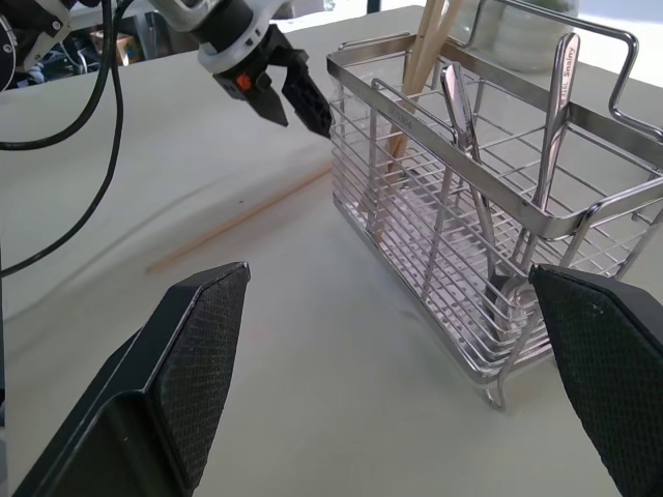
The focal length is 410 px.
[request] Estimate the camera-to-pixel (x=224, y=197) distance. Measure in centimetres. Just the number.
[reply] 39.5
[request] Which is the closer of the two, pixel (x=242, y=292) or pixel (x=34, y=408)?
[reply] pixel (x=242, y=292)
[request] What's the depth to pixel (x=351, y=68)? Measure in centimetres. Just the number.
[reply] 29.0
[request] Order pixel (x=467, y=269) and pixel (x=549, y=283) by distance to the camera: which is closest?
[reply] pixel (x=549, y=283)
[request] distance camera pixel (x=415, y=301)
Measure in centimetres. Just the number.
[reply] 29.7
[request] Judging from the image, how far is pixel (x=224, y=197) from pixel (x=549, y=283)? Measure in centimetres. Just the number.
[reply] 34.1
